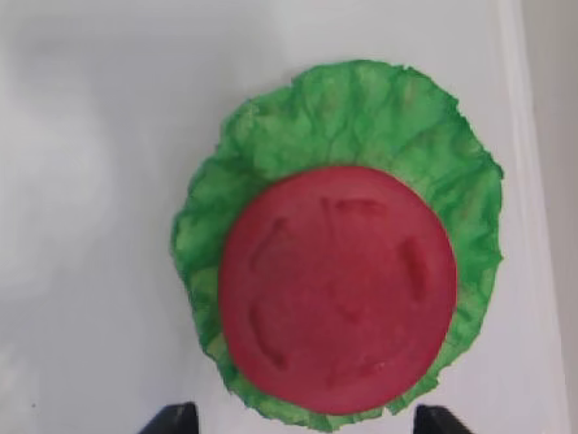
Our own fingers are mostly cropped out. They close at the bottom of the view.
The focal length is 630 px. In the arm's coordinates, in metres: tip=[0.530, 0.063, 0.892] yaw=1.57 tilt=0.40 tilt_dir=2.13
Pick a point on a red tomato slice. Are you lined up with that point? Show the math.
Red tomato slice: pixel (337, 298)
Going straight down, the gripper lands at: (212, 331)
Error right in the image: about 0.037 m
Error up in the image: about 0.010 m
Image right, in the arm's axes = (cos(yaw), sin(yaw)) = (cos(1.57), sin(1.57)) = (0.001, 1.000)
Image up, in the arm's axes = (-sin(yaw), cos(yaw)) = (-1.000, 0.001)
Move = error right * image right + error up * image up = 0.037 * (0.001, 1.000) + 0.010 * (-1.000, 0.001) = (-0.010, 0.037) m
Goal = tip + move = (0.530, 0.063) + (-0.010, 0.037) = (0.520, 0.100) m
Distance to move = sqrt((-0.010)^2 + 0.037^2) = 0.038 m
Lined up (within 0.02 m)? 0.038 >= 0.02, so no
